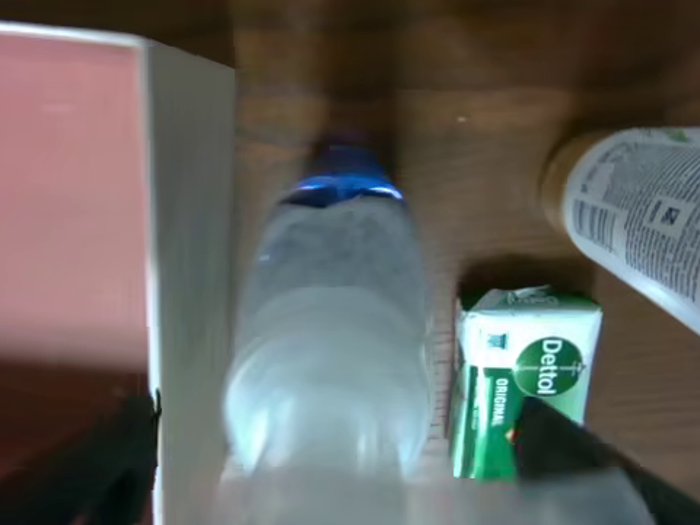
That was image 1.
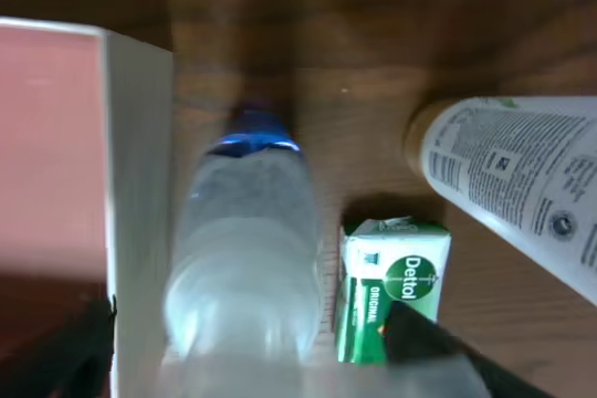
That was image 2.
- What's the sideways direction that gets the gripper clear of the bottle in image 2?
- left
